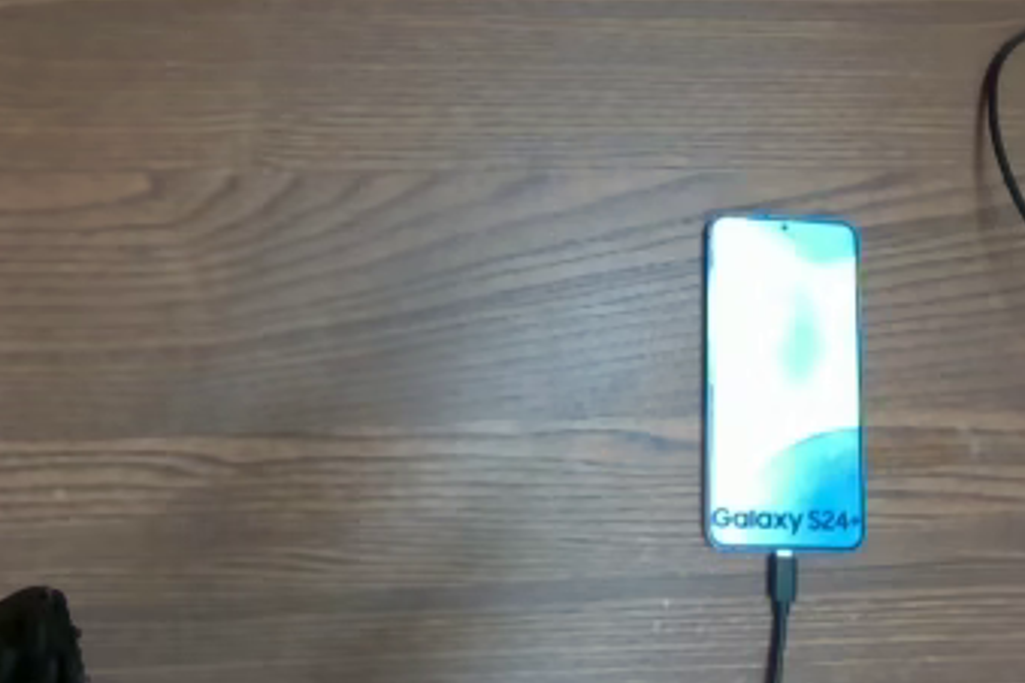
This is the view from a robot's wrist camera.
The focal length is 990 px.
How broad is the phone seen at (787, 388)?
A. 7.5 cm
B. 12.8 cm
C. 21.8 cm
A. 7.5 cm

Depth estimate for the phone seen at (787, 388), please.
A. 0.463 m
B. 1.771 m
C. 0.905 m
A. 0.463 m

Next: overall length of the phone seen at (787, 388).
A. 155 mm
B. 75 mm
A. 155 mm

